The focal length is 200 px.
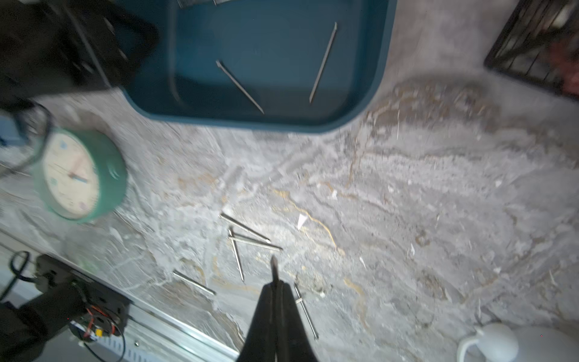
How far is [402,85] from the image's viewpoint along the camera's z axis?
0.200m

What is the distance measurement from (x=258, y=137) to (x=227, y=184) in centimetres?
7.0

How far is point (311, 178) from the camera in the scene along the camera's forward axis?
9.29 inches

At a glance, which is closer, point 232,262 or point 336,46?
point 336,46

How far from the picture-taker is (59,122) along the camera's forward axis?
1.007ft

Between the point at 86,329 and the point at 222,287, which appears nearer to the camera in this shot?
the point at 222,287

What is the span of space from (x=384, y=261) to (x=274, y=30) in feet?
0.876

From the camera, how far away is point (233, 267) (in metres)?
0.281

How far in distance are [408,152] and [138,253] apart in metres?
0.392

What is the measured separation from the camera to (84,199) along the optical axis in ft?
0.888

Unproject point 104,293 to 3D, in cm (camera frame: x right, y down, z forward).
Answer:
(-28.9, 17.4, 33.1)

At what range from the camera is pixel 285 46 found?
0.708ft

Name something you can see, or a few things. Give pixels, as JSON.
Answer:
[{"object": "nail", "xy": [274, 266]}]

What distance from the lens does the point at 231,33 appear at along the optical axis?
22.7 cm

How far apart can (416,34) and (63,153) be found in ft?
1.422

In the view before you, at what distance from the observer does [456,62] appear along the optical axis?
0.188 metres

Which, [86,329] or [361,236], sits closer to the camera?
[361,236]

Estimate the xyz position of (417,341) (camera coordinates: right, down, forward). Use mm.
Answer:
(162, 178, 239)
